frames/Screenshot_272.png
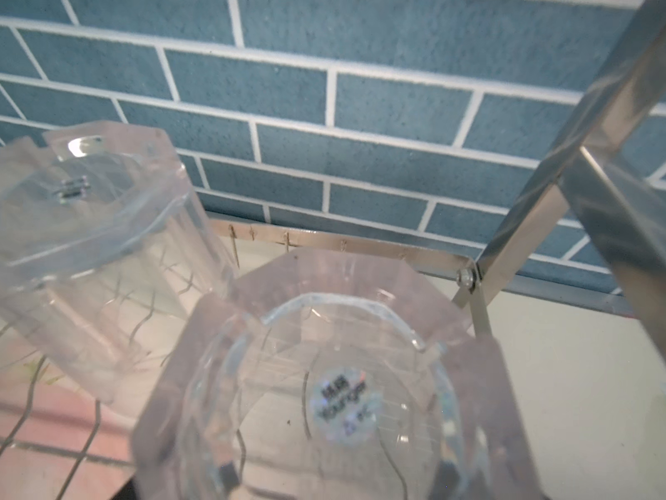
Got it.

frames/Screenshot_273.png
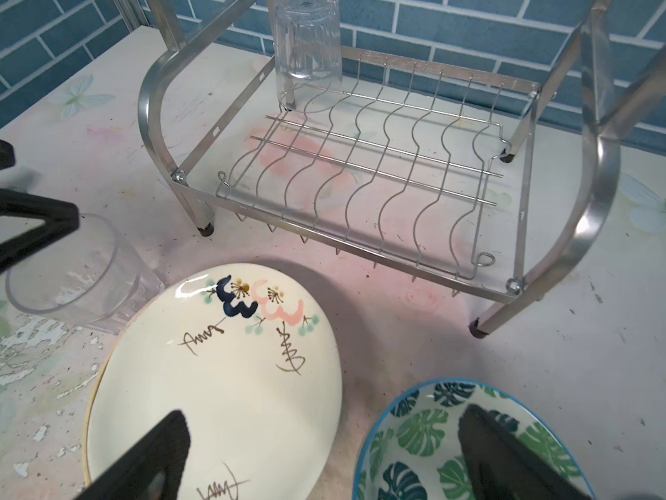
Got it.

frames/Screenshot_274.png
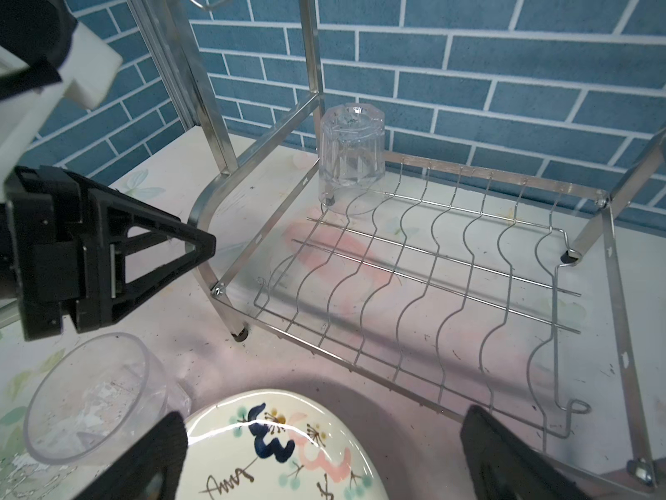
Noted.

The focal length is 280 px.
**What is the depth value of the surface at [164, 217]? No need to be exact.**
15 cm.

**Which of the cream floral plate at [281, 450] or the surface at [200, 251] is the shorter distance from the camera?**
The surface at [200, 251].

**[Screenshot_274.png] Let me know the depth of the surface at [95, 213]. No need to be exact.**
13 cm.

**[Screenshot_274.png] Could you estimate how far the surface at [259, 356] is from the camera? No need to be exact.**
29 cm.

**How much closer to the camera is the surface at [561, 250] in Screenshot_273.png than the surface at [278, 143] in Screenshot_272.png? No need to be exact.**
6 cm.

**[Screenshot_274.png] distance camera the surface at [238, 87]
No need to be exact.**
57 cm.

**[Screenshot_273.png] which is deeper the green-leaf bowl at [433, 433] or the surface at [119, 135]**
The surface at [119, 135].

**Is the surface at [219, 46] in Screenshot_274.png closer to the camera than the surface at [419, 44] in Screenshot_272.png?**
No.

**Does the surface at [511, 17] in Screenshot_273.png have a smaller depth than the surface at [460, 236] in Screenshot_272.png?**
No.

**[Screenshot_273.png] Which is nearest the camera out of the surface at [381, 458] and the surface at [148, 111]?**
The surface at [381, 458].

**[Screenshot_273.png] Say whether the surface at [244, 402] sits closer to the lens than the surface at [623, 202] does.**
Yes.

